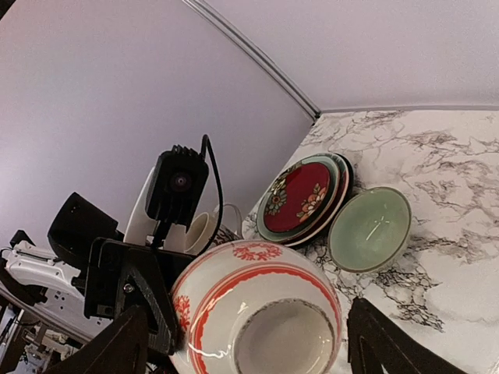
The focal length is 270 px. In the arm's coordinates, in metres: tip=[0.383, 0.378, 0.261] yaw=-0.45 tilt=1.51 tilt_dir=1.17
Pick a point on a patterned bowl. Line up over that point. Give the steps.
Patterned bowl: at (257, 308)
Where the gripper would land: (290, 340)
Offset right in the image ≈ -0.002 m
Offset up in the image ≈ 0.010 m
Image right, in the arm's axes = (cos(yaw), sin(yaw)) = (cos(-0.45), sin(-0.45)) = (0.900, -0.435)
Image up, in the arm's axes = (-sin(yaw), cos(yaw)) = (0.435, 0.900)
Move = offset right * image right + offset up * image up = -0.002 * (0.900, -0.435) + 0.010 * (0.435, 0.900) = (0.003, 0.010) m
Goal = tip + move = (0.383, 0.378) + (0.003, 0.010) = (0.386, 0.388) m
Length of the move = sqrt(0.003^2 + 0.010^2) = 0.010 m
Already lined up (within 0.02 m)? 0.010 < 0.02, so yes
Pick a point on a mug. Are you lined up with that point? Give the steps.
Mug: at (199, 233)
Where the gripper would land: (290, 340)
Offset right in the image ≈ -0.241 m
Offset up in the image ≈ 0.349 m
Image right, in the arm's axes = (cos(yaw), sin(yaw)) = (cos(-0.45), sin(-0.45)) = (0.900, -0.435)
Image up, in the arm's axes = (-sin(yaw), cos(yaw)) = (0.435, 0.900)
Move = offset right * image right + offset up * image up = -0.241 * (0.900, -0.435) + 0.349 * (0.435, 0.900) = (-0.065, 0.419) m
Goal = tip + move = (0.383, 0.378) + (-0.065, 0.419) = (0.318, 0.797) m
Length of the move = sqrt((-0.065)^2 + 0.419^2) = 0.424 m
Lined up (within 0.02 m)? 0.424 >= 0.02, so no
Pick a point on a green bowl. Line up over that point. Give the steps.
Green bowl: at (369, 230)
Where the gripper would land: (290, 340)
Offset right in the image ≈ 0.027 m
Offset up in the image ≈ 0.202 m
Image right, in the arm's axes = (cos(yaw), sin(yaw)) = (cos(-0.45), sin(-0.45)) = (0.900, -0.435)
Image up, in the arm's axes = (-sin(yaw), cos(yaw)) = (0.435, 0.900)
Move = offset right * image right + offset up * image up = 0.027 * (0.900, -0.435) + 0.202 * (0.435, 0.900) = (0.112, 0.170) m
Goal = tip + move = (0.383, 0.378) + (0.112, 0.170) = (0.495, 0.548) m
Length of the move = sqrt(0.112^2 + 0.170^2) = 0.204 m
Already lined up (within 0.02 m)? 0.204 >= 0.02, so no
